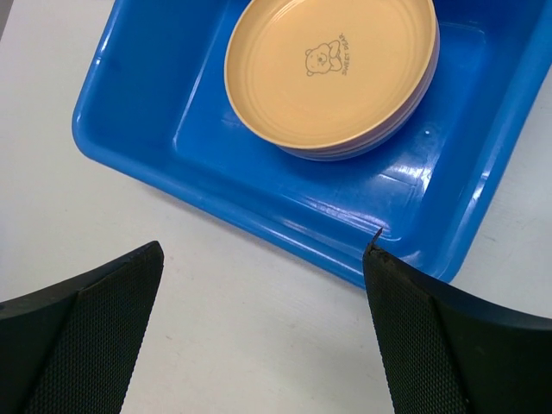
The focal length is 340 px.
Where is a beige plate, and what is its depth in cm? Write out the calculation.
Location: (319, 71)
Opposite edges: (225, 74), (423, 74)
Apparent size = 423 - 225 = 198 px
True size ≈ 18.6 cm
Distance = focal length × true size / apparent size = 340 × 18.6 / 198 = 31.9 cm
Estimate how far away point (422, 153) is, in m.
0.346
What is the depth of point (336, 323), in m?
0.365
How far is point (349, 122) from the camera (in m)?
0.302
